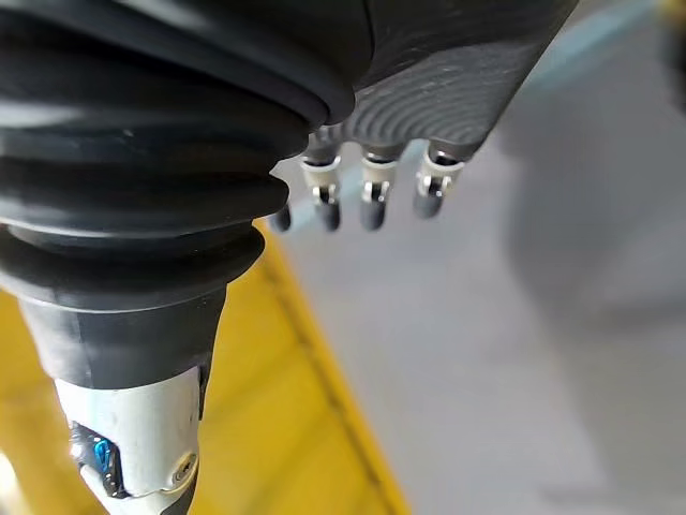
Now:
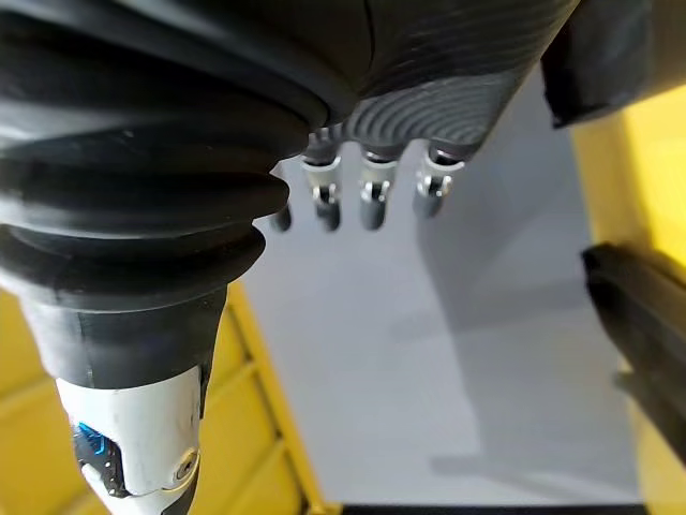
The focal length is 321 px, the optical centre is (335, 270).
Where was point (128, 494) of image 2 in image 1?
on the gripper
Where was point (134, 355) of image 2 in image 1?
on the gripper
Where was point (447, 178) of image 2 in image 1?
on the gripper
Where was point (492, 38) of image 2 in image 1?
on the gripper
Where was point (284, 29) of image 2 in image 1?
on the gripper
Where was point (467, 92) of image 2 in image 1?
on the gripper
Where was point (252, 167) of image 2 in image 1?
on the gripper
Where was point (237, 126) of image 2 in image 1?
on the gripper
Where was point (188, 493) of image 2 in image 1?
on the gripper
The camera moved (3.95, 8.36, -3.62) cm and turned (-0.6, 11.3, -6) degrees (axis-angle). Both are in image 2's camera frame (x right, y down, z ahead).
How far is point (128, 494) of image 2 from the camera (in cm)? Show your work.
In image 1: it moves with the camera, so can't triangulate
Depth ≈ 7.9 cm
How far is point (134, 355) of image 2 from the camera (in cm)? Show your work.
In image 1: it moves with the camera, so can't triangulate
Depth ≈ 6.5 cm
